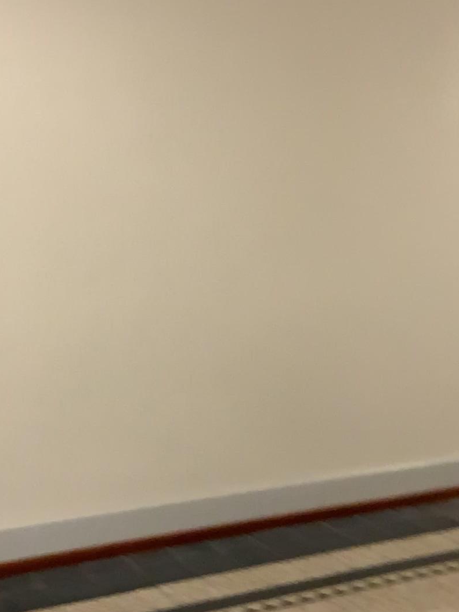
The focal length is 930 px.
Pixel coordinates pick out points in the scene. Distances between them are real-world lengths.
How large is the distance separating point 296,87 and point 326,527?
2039 millimetres

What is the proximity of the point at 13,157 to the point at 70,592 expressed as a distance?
5.68ft

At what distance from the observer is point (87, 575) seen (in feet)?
12.3

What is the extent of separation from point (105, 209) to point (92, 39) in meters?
0.70

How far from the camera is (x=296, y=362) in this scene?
4448 mm

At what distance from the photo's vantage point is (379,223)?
4617 millimetres

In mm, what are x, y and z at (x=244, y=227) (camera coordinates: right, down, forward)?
(68, -359, 4247)

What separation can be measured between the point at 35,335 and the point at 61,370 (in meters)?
0.19

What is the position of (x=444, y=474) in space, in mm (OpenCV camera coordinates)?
(1115, 878, 4911)

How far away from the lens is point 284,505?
14.6 feet

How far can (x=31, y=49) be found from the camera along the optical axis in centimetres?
370

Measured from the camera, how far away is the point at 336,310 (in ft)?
14.9

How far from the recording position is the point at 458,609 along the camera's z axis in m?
3.50

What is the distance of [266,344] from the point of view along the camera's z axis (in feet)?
14.3

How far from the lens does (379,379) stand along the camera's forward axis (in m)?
4.70

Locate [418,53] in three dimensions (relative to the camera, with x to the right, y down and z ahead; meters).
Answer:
(0.93, -1.25, 4.64)
